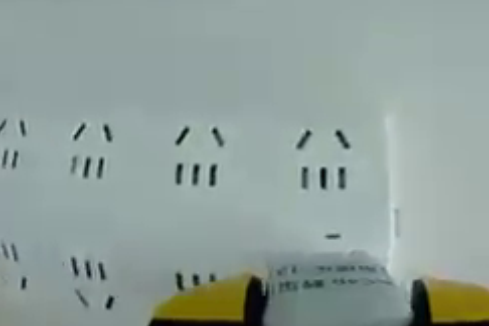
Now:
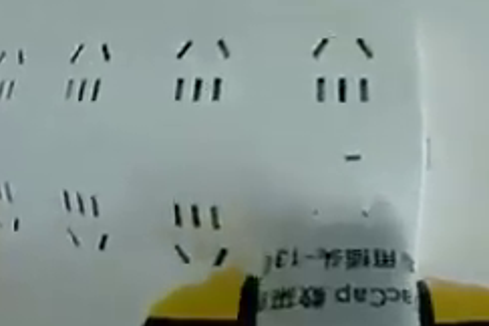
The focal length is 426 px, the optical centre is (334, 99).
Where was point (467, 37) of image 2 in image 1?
[426, 96]
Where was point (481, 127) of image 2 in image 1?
[441, 175]
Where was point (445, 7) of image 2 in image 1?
[406, 70]
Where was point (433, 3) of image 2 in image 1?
[395, 67]
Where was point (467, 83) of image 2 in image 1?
[427, 137]
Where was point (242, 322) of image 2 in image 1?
on the gripper
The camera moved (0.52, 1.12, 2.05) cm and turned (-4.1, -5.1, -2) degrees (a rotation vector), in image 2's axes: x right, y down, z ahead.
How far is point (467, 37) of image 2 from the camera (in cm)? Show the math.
Same point in image 1: (426, 96)
Lens distortion: too large to triangulate
Depth ≈ 15.6 cm
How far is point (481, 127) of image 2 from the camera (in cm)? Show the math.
Same point in image 1: (441, 175)
Lens distortion: too large to triangulate
Depth ≈ 15.2 cm
